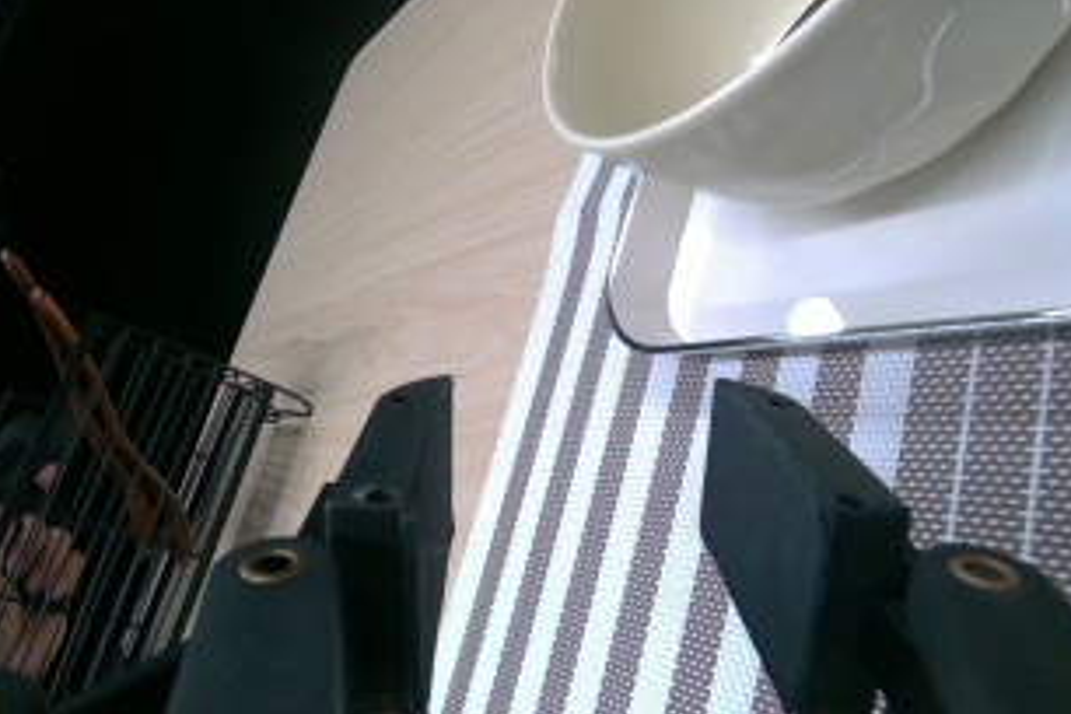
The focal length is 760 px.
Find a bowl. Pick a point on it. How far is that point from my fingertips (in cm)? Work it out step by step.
Where the fingertips would meet: at (566, 425), depth ≈ 11.2 cm
Bowl: at (771, 82), depth ≈ 12.4 cm
Forward = object depth - fingertip depth = 12.4 - 11.2 = 1.2 cm
Right of the fingertips ≈ 3.5 cm
Down from the fingertips ≈ -5.6 cm
Distance = √(forward² + right² + down²) = √(1.2² + 3.5² + (-5.6)²) = 6.7 cm
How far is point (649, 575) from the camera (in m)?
0.19
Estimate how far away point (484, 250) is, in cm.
35.0
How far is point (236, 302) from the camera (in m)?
1.27
